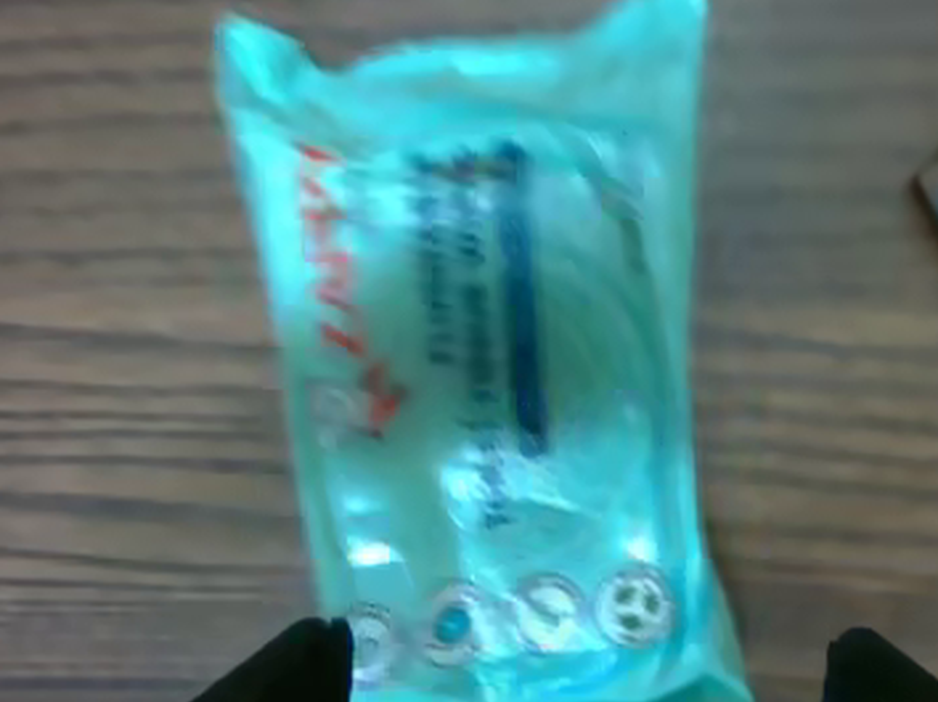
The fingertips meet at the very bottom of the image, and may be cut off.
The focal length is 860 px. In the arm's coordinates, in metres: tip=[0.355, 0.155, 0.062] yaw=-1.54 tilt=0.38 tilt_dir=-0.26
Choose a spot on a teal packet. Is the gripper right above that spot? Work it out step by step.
Teal packet: pixel (496, 358)
Spot straight below the gripper: (561, 550)
Offset right in the image ~ -0.011 m
Offset up in the image ~ 0.031 m
Image right, in the arm's axes = (cos(yaw), sin(yaw)) = (cos(-1.54), sin(-1.54)) = (0.031, -1.000)
Image up, in the arm's axes = (-sin(yaw), cos(yaw)) = (1.000, 0.031)
Move = offset right * image right + offset up * image up = -0.011 * (0.031, -1.000) + 0.031 * (1.000, 0.031) = (0.031, 0.012) m
New position = tip + move = (0.355, 0.155) + (0.031, 0.012) = (0.386, 0.167) m
Length of the move = sqrt(0.031**2 + 0.012**2) = 0.033 m
Lined up (within 0.02 m)? 0.033 >= 0.02, so no
